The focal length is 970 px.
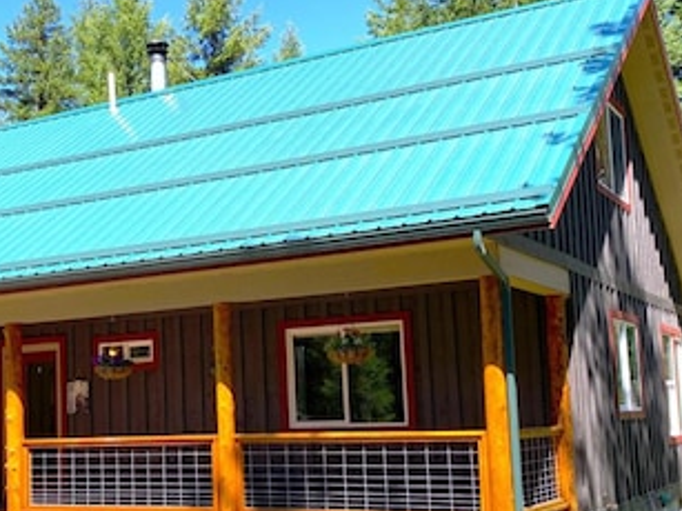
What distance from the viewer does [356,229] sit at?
8.38m

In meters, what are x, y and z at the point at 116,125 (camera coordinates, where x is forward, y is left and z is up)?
(14.36, 3.38, 1.96)

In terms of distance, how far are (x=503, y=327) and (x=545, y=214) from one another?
1.10m

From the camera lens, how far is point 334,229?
28.2 ft

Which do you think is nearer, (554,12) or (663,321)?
(554,12)

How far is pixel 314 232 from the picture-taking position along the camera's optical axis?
8.67 m

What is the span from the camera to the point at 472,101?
10.7 metres

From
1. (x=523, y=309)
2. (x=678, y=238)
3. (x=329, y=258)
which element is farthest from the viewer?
(x=678, y=238)

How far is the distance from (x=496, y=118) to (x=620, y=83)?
3.79 meters

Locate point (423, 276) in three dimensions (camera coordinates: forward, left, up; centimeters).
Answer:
(873, -70, -19)

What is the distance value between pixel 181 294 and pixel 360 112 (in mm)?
3348

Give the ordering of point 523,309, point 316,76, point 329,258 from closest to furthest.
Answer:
point 329,258
point 523,309
point 316,76

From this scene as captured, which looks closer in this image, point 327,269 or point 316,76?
point 327,269

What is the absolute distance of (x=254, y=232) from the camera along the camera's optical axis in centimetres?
912

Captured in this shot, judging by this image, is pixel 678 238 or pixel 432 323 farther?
pixel 678 238

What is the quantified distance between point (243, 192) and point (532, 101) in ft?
10.0

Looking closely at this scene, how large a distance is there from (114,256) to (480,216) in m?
3.75

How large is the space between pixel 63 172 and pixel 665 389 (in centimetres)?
919

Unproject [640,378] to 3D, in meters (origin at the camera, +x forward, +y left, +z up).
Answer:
(13.14, -3.83, -1.62)

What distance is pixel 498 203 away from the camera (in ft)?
26.4

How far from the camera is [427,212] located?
328 inches

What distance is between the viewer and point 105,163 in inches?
506

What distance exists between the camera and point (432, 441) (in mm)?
9000
